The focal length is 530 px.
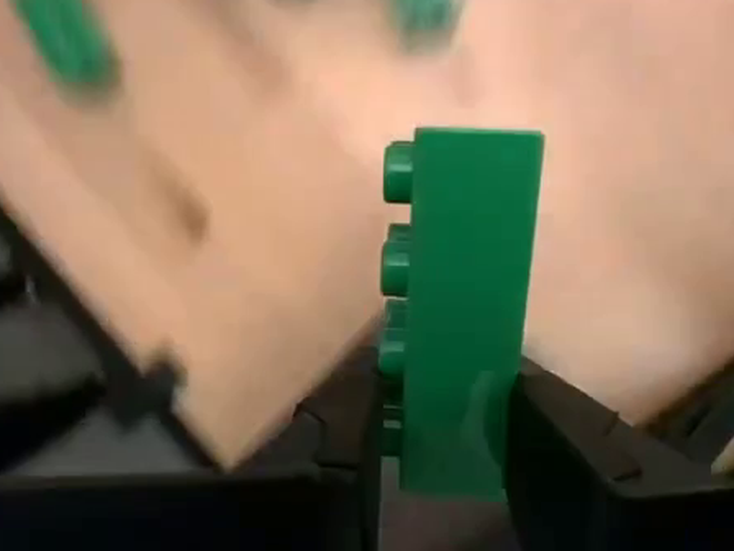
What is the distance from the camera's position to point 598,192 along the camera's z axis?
29.0 cm

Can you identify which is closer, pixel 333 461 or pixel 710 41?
pixel 333 461

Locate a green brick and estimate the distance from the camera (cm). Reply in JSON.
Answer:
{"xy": [466, 305], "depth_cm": 8.6}

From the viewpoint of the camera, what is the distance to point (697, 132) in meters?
0.280

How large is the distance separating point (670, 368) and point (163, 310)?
304 millimetres

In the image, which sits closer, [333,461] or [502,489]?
[333,461]

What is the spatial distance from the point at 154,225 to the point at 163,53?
9.9 centimetres

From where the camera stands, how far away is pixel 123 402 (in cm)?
33.0

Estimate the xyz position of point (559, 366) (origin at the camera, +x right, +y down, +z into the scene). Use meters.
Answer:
(0.114, 0.054, 0.304)

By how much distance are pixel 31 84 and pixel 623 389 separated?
1.282ft

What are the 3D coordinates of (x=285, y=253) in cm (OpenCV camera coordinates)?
(-4.7, -1.3, 31.4)

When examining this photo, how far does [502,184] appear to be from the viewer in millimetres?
81

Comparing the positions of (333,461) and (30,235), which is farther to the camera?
(30,235)

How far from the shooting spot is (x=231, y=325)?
1.061 ft

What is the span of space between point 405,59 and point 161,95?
14.2 cm

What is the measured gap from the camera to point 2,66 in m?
0.320

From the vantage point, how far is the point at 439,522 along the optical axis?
1.058 ft

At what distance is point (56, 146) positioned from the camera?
0.322 meters
